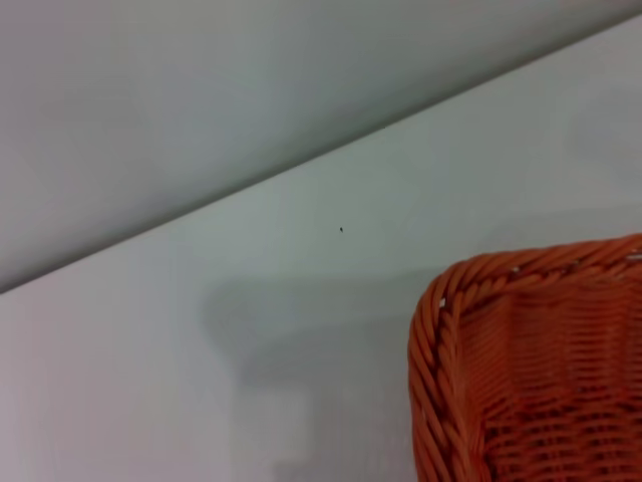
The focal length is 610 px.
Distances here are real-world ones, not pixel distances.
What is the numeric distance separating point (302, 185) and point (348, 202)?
2.8 centimetres

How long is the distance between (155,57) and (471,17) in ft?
0.557

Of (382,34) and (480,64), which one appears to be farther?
(480,64)

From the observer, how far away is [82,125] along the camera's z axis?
0.854 feet

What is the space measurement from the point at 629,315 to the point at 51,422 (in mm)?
261

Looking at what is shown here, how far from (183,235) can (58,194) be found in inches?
2.58

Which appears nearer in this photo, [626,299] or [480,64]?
[626,299]

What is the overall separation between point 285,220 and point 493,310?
13.4 cm

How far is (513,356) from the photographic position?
260 millimetres

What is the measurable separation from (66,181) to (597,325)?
0.797 ft

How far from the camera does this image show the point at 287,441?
0.278m

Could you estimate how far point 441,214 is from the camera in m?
0.322

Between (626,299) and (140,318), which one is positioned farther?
(140,318)

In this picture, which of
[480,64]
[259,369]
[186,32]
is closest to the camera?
[186,32]

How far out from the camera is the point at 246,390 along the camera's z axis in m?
0.290

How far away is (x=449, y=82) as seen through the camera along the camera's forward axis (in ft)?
1.206

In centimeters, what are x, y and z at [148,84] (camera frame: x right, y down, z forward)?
(-6.9, -6.6, 25.7)

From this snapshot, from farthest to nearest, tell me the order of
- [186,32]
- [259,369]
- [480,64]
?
[480,64] → [259,369] → [186,32]

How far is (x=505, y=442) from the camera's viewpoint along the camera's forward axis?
26.8cm

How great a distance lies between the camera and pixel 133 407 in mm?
290

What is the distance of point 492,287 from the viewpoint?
8.53 inches

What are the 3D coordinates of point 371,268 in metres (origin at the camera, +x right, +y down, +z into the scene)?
(0.029, 0.013, 0.312)

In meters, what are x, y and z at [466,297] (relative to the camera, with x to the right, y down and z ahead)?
(0.053, 0.019, 0.212)
